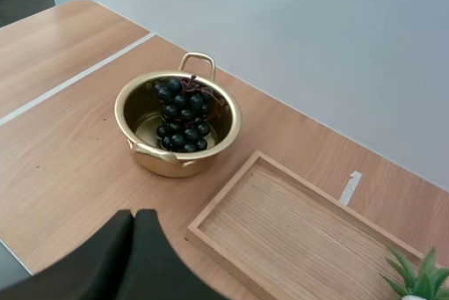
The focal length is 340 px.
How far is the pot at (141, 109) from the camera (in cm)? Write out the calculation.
Physical span ≈ 15.7 cm
Edges: (157, 72), (204, 170)
Span in the image = sqrt((204 - 157)^2 + (170 - 72)^2) = 109 px
Distance from the camera = focal length * physical span / span in the image = 340 * 15.7 / 109 = 49.0 cm
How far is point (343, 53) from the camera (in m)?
0.475
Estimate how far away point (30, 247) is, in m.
0.377
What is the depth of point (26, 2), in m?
2.080
